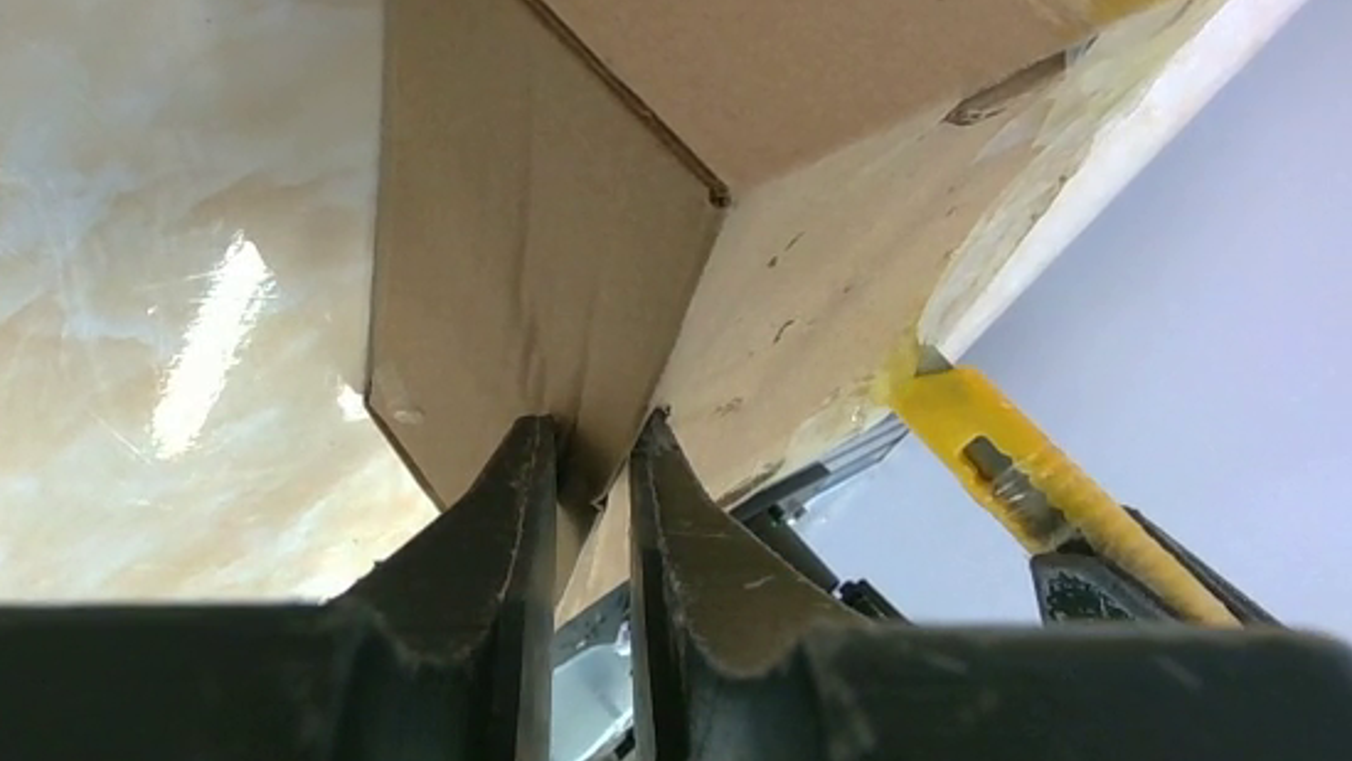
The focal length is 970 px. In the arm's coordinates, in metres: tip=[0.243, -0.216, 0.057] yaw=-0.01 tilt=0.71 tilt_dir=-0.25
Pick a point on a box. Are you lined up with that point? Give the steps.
Box: pixel (752, 70)
Where the gripper would land if lowered straight down: (417, 247)
Gap right in the image ≈ 0.020 m
Gap up in the image ≈ 0.066 m
Image right, in the arm's axes = (cos(yaw), sin(yaw)) = (cos(-0.01), sin(-0.01)) = (1.000, -0.010)
Image up, in the arm's axes = (-sin(yaw), cos(yaw)) = (0.010, 1.000)
Move = gap right × image right + gap up × image up = 0.020 × (1.000, -0.010) + 0.066 × (0.010, 1.000) = (0.021, 0.066) m
Goal = tip + move = (0.243, -0.216) + (0.021, 0.066) = (0.264, -0.150) m
Distance to move = √(0.021² + 0.066²) = 0.069 m
Lined up (within 0.02 m)? 0.069 ≥ 0.02, so no
